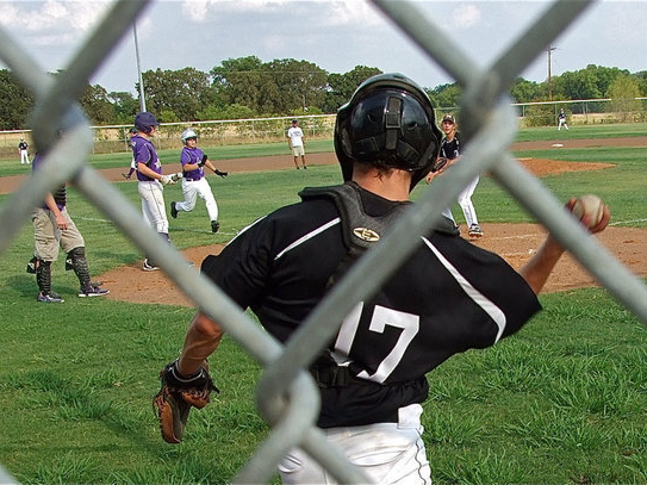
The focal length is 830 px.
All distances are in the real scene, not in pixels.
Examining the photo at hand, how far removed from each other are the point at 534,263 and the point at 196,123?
1896 inches

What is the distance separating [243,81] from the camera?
241 ft

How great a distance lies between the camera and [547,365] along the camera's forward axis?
4864 millimetres

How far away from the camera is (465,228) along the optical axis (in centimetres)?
1126

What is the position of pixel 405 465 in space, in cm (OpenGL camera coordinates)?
(23, -61, -226)

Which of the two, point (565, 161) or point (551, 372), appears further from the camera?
point (565, 161)

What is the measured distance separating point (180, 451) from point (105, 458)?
0.36 metres

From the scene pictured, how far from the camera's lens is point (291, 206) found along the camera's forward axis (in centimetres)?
217

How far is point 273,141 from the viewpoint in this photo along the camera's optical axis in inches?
2025

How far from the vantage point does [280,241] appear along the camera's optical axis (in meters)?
2.13

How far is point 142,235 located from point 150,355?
5.18 meters

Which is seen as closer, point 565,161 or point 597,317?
point 597,317

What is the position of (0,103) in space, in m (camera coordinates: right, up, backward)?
(-18.98, 8.20, -48.95)

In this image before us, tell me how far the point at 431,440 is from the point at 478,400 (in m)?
0.58

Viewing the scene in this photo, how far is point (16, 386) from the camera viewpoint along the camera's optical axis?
528 centimetres

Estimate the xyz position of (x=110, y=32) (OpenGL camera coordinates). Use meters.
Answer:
(-0.18, 0.18, -0.69)

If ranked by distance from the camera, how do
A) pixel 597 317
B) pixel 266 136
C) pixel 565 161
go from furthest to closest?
1. pixel 266 136
2. pixel 565 161
3. pixel 597 317

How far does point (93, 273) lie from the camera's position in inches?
376

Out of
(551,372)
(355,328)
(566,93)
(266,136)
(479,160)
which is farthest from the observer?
(566,93)

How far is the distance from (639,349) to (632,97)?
57325mm

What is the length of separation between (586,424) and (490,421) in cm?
47

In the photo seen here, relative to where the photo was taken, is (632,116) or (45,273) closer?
(45,273)

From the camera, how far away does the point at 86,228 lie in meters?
13.9
